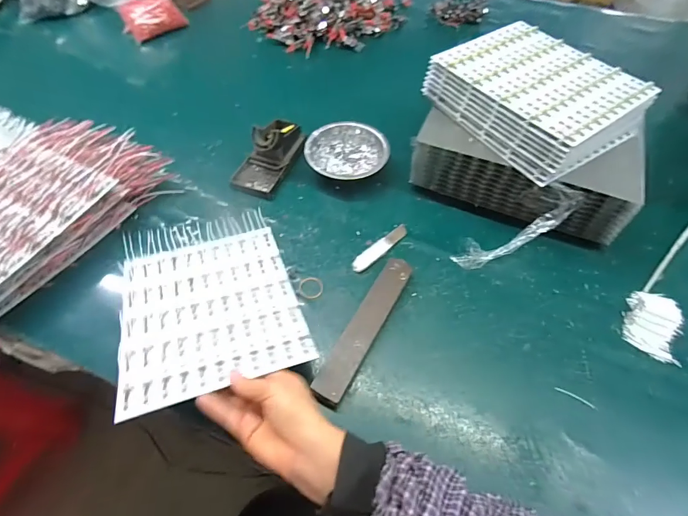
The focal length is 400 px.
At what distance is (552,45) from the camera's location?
59.9cm

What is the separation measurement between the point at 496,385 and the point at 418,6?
37.46 inches

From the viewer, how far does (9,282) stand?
0.474 meters

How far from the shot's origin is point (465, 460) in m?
0.403

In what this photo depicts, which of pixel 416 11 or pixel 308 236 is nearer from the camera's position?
pixel 308 236

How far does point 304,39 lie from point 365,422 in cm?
80.0

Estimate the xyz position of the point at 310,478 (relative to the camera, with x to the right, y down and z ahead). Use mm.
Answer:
(-27, 179, 326)

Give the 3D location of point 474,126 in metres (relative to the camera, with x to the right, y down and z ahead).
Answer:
(0.180, -0.181, 0.552)

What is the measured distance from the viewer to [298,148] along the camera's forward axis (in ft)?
2.136

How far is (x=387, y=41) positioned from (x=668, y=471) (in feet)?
2.985

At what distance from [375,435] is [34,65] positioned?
4.645 ft

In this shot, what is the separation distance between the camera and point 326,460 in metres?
0.327

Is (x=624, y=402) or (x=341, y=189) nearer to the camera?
(x=624, y=402)

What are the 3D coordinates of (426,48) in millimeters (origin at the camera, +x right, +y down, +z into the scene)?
(188, -480, 918)

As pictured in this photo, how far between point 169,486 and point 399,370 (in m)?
0.897

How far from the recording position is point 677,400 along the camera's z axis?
17.38 inches

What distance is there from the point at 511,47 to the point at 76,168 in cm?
64.2

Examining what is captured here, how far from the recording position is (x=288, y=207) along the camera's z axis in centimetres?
60.2

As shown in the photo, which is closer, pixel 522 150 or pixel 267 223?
pixel 522 150

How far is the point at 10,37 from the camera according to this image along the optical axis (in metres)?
1.112

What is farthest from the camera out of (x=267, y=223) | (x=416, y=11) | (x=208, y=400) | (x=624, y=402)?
(x=416, y=11)

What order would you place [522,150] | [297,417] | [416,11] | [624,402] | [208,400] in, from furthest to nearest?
[416,11] → [522,150] → [624,402] → [208,400] → [297,417]

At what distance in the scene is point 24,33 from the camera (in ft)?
3.705
